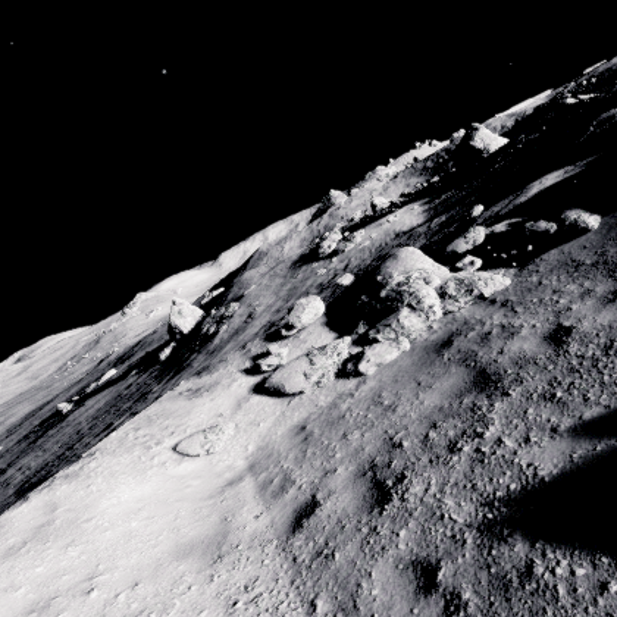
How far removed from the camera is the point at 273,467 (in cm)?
726

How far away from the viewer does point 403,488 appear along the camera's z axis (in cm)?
531

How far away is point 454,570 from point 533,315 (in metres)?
4.67

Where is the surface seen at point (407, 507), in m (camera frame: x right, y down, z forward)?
(1.02, 2.11, 5.00)

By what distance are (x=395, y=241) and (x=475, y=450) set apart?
2498 cm

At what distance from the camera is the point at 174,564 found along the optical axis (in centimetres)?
548

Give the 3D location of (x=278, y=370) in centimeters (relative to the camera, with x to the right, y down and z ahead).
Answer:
(-66, 132, 973)

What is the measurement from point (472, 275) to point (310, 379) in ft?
12.5

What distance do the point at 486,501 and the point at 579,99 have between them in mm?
30405

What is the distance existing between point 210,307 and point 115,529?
3769 centimetres

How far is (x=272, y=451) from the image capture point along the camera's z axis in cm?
781

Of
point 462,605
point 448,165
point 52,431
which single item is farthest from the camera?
point 448,165

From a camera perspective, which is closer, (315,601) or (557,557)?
(557,557)

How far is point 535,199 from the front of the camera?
15.6m

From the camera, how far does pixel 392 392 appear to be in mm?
7559

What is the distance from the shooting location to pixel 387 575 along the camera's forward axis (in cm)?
431

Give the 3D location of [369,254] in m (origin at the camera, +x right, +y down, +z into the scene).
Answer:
(3.68, -3.28, 30.09)

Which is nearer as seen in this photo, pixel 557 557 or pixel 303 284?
pixel 557 557

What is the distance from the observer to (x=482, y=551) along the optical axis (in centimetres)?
406

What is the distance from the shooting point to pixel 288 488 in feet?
21.3

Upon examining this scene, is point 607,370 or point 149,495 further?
point 149,495

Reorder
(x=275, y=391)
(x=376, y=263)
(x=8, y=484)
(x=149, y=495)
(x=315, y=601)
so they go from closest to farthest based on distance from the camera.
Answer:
1. (x=315, y=601)
2. (x=149, y=495)
3. (x=275, y=391)
4. (x=376, y=263)
5. (x=8, y=484)

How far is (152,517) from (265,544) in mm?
2040
